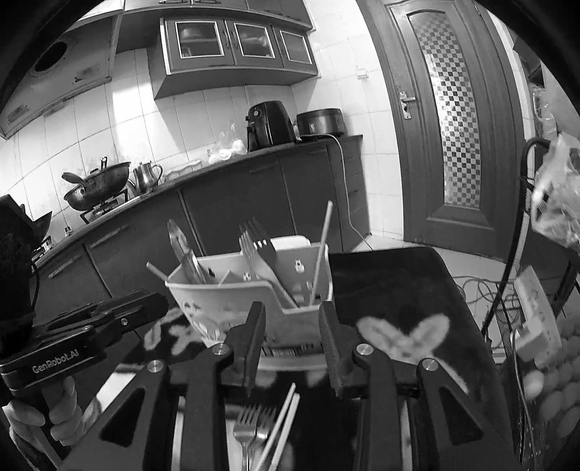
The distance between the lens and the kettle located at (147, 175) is 873 mm.
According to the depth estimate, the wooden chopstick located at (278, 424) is 179 mm from the camera.
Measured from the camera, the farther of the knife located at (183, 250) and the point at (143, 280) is the point at (143, 280).
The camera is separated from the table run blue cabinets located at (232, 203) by 829 mm.
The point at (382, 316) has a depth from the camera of 297 mm.
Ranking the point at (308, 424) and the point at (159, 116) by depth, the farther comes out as the point at (159, 116).
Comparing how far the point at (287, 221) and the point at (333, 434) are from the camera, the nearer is the point at (333, 434).
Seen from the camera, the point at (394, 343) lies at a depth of 249 mm.
